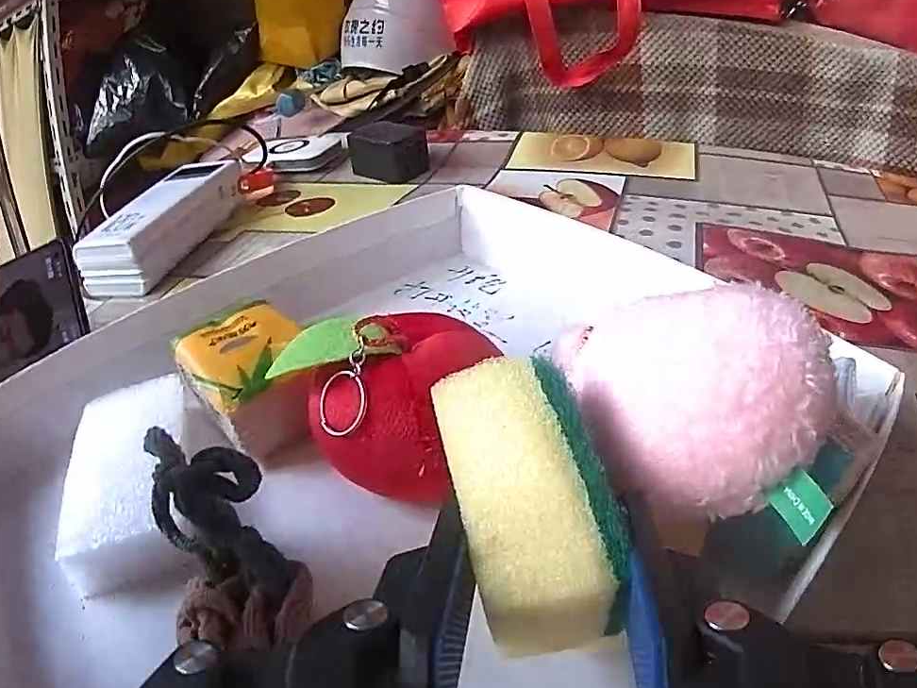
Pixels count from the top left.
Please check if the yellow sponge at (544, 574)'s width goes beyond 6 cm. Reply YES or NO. NO
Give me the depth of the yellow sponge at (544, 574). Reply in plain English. The camera's distance to the yellow sponge at (544, 574) comes out to 10 cm.
